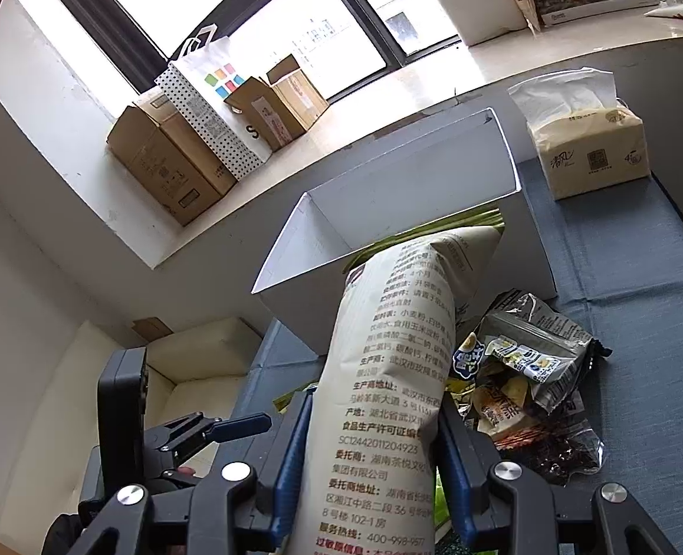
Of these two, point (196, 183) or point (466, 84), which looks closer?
point (466, 84)

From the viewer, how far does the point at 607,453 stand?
0.171 metres

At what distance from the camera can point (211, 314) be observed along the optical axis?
104.7 centimetres

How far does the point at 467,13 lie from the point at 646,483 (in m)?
0.866

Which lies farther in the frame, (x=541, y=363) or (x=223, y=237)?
(x=223, y=237)

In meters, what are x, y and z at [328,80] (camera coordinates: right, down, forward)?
(-0.049, -0.624, 1.028)

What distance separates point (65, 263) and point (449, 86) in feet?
4.596

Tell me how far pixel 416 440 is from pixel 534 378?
6.04 inches

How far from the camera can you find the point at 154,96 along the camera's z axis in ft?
2.675

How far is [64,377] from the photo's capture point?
3.249ft

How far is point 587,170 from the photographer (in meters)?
0.327

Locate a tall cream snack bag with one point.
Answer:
(392,421)

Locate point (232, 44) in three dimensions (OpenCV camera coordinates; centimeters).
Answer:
(-35.7, -74.8, 94.9)

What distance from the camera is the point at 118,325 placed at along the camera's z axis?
4.163ft

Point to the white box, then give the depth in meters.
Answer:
[405, 209], 0.493 meters

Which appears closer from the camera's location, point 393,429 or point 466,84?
point 393,429

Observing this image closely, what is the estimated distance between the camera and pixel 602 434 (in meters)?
0.185

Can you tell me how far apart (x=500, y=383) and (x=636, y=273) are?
17.0cm

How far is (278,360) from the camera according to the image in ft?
1.598
